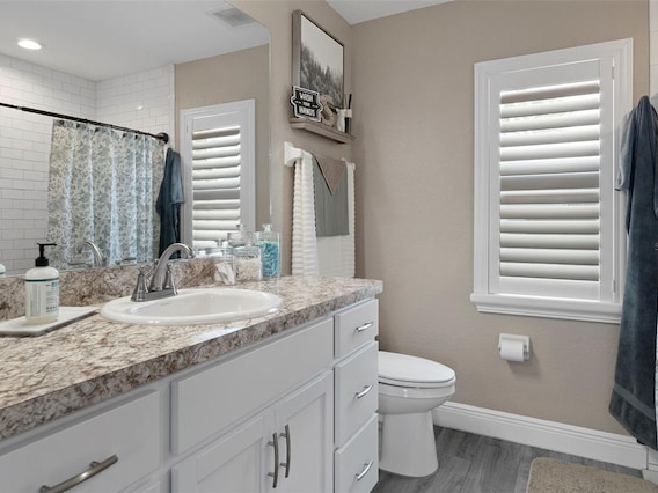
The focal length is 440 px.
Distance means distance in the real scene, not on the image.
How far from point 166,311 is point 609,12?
8.07 feet

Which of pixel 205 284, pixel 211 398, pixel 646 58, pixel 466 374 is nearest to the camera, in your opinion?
pixel 211 398

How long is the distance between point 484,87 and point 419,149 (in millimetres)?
483

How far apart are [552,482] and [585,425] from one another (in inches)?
16.6

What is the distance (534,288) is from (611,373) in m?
0.54

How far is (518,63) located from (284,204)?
1.47 meters

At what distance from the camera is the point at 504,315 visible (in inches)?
95.1

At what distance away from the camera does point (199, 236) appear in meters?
1.75

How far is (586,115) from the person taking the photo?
2196 mm

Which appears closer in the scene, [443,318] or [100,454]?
[100,454]

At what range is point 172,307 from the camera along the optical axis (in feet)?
4.51

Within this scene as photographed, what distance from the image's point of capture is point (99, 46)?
1327 millimetres

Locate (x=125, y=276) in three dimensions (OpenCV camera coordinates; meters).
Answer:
(-0.67, 0.10, 1.43)

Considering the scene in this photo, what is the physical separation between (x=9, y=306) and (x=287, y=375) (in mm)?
739

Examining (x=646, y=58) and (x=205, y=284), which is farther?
(x=646, y=58)

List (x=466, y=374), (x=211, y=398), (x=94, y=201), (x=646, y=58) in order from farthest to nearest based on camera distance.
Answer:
(x=466, y=374) > (x=646, y=58) > (x=94, y=201) > (x=211, y=398)

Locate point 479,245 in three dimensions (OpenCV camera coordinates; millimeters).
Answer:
(839, -3, 2450)

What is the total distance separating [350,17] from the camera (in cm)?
275

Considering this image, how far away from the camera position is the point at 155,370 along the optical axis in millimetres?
792

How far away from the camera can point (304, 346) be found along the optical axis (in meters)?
1.27

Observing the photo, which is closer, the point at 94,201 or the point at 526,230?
the point at 94,201

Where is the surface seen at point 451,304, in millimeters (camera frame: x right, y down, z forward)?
(715, 343, 2563)

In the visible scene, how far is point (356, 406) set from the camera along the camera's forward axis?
1604 millimetres
